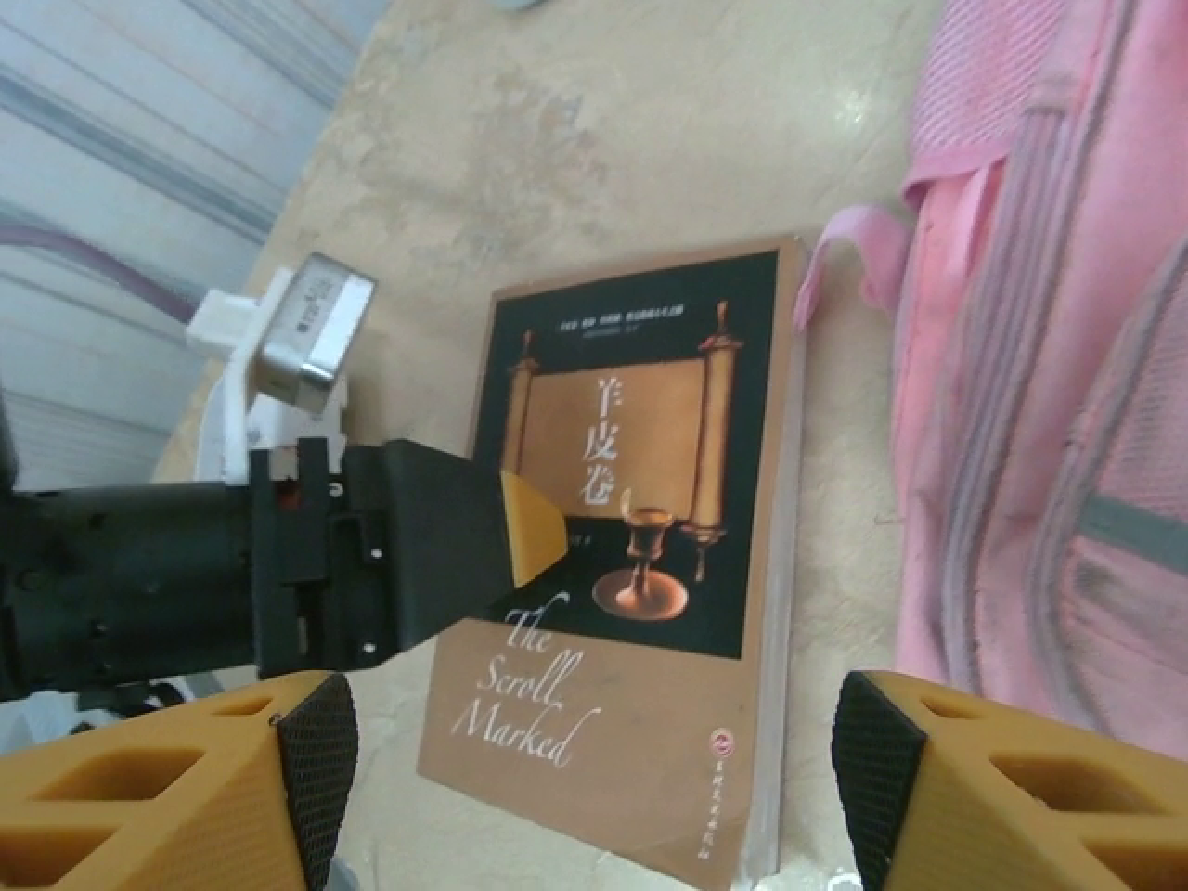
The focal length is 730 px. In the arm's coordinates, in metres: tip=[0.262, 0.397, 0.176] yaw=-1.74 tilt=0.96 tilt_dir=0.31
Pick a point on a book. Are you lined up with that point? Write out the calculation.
Book: pixel (607, 706)
Going straight down, the gripper lands at: (889, 714)
Gap right in the picture ≈ -0.095 m
Gap up in the picture ≈ 0.004 m
Picture right, in the arm's axes = (cos(yaw), sin(yaw)) = (cos(-1.74), sin(-1.74)) = (-0.168, -0.986)
Picture up, in the arm's axes = (-sin(yaw), cos(yaw)) = (0.986, -0.168)
Move = gap right × picture right + gap up × picture up = -0.095 × (-0.168, -0.986) + 0.004 × (0.986, -0.168) = (0.020, 0.093) m
New position = tip + move = (0.262, 0.397) + (0.020, 0.093) = (0.282, 0.490) m
Distance to move = √(0.020² + 0.093²) = 0.095 m
Lined up (within 0.02 m)? 0.095 ≥ 0.02, so no
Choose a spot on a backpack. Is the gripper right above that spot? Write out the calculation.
Backpack: pixel (1033, 288)
Going straight down, the gripper lands at: (889, 714)
Gap right in the picture ≈ 0.059 m
Gap up in the picture ≈ 0.097 m
Picture right, in the arm's axes = (cos(yaw), sin(yaw)) = (cos(-1.74), sin(-1.74)) = (-0.168, -0.986)
Picture up, in the arm's axes = (-sin(yaw), cos(yaw)) = (0.986, -0.168)
Move = gap right × picture right + gap up × picture up = 0.059 × (-0.168, -0.986) + 0.097 × (0.986, -0.168) = (0.086, -0.074) m
New position = tip + move = (0.262, 0.397) + (0.086, -0.074) = (0.348, 0.323) m
Distance to move = √(0.086² + (-0.074)²) = 0.113 m
Lined up (within 0.02 m)? 0.113 ≥ 0.02, so no
